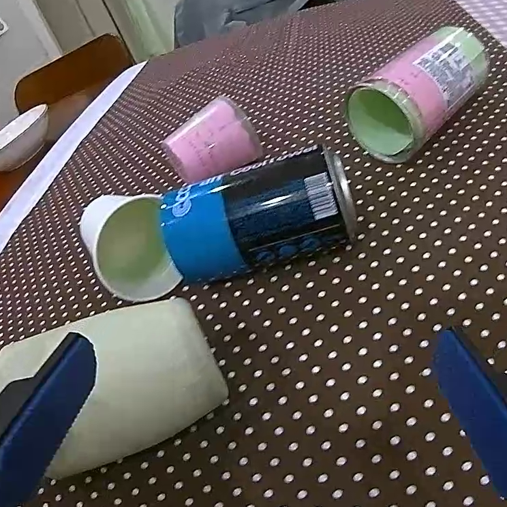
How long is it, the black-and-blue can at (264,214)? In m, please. 0.112 m.
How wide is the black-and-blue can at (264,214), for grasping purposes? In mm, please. 60 mm.
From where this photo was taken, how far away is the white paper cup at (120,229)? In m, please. 0.266 m.
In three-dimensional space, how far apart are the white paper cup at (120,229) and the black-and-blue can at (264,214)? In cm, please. 9.9 cm.
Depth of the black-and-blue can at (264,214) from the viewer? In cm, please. 23.8 cm.
